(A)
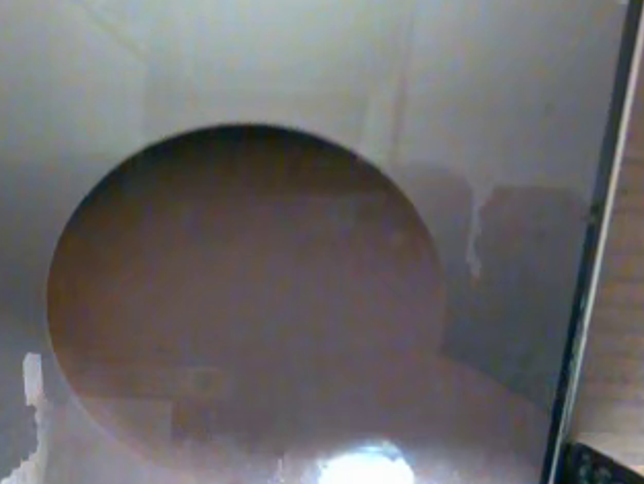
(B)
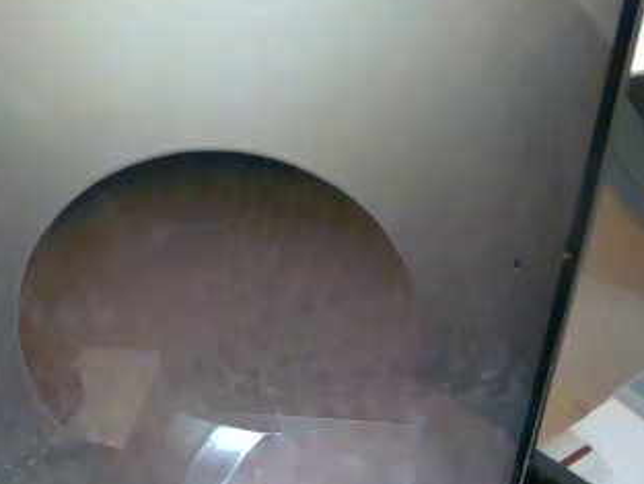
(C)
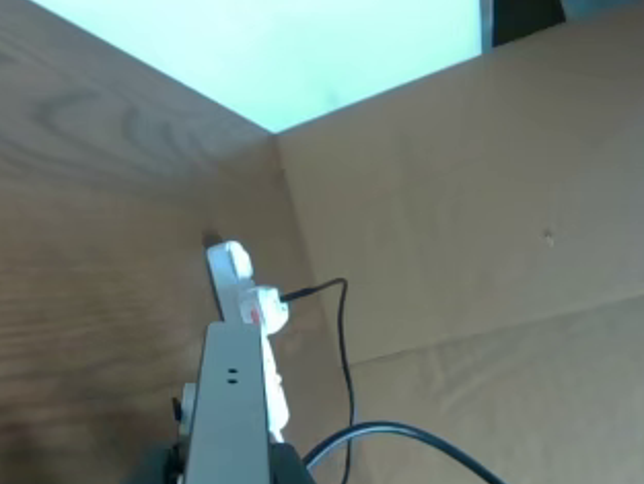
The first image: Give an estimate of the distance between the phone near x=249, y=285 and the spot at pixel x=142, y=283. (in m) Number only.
0.012
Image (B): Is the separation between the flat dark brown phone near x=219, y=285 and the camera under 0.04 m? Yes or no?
No
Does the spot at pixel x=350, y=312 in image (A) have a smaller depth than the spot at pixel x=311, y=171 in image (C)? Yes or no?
Yes
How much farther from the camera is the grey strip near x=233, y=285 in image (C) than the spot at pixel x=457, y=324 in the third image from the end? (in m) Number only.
0.625
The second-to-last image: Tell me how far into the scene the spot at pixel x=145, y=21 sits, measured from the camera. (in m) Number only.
0.064
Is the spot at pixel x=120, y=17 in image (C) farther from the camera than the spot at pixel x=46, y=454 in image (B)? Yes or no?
Yes
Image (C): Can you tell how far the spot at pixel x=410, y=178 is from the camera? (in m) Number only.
1.103
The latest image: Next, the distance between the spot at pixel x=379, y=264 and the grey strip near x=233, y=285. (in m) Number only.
0.447
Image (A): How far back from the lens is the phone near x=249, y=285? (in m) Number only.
0.075
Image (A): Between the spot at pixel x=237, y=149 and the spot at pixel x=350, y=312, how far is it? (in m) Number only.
0.023
